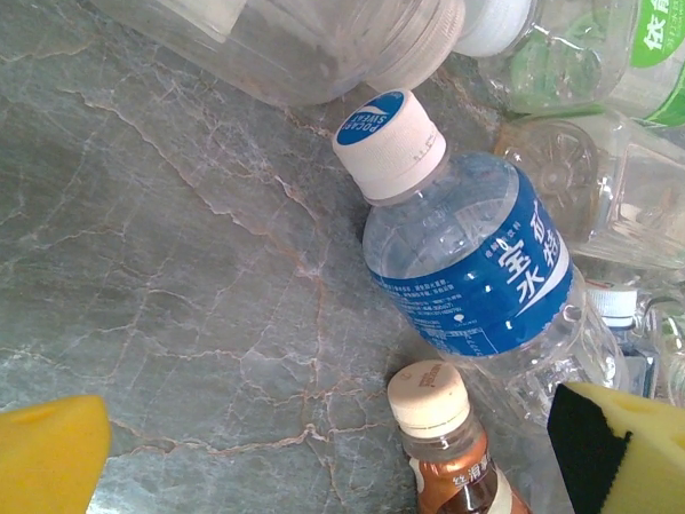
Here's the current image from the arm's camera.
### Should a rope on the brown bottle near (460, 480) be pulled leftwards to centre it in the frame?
Yes

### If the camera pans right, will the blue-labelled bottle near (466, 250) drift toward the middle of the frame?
Yes

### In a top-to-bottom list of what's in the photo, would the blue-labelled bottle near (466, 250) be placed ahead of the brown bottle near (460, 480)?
Yes

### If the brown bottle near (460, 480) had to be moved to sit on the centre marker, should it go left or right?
Left

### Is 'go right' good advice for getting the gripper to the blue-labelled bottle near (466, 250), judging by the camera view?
Yes

